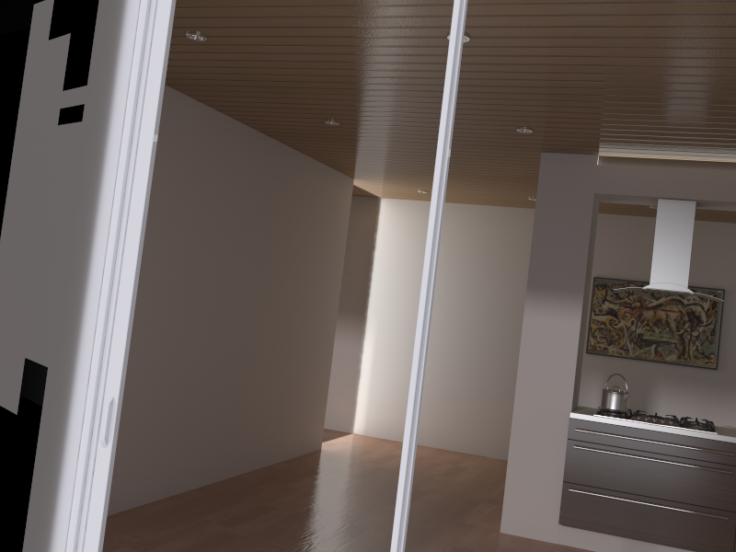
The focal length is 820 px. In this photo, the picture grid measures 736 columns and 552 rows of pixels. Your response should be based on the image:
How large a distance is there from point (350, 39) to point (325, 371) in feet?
15.3

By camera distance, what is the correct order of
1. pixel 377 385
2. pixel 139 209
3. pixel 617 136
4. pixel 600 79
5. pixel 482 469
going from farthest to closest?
pixel 377 385, pixel 482 469, pixel 617 136, pixel 600 79, pixel 139 209

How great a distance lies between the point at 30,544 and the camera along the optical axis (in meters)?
2.86

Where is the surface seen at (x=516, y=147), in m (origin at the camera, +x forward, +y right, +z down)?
(5.74, 1.05, -0.91)

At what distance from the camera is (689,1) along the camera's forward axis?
289 cm

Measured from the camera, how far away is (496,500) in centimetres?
667

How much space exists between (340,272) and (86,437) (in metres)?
5.36

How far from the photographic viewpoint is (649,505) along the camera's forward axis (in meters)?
5.26

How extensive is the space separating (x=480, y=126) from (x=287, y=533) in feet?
9.36

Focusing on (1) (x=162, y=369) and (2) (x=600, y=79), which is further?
(1) (x=162, y=369)

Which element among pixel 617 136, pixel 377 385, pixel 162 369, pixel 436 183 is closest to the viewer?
pixel 436 183

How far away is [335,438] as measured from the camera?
347 inches

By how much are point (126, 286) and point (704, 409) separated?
6.74 metres

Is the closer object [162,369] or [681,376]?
[162,369]

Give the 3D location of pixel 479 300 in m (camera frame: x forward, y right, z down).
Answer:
(8.87, 1.22, 0.27)

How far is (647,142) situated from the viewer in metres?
5.09

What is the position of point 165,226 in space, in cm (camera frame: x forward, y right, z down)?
(534, -131, -32)

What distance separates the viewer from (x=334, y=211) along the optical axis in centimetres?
781

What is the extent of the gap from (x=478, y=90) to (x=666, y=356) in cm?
479

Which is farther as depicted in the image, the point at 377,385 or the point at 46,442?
the point at 377,385

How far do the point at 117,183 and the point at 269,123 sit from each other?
323cm

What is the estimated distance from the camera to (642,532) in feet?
17.4

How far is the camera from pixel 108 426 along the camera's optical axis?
2823 mm
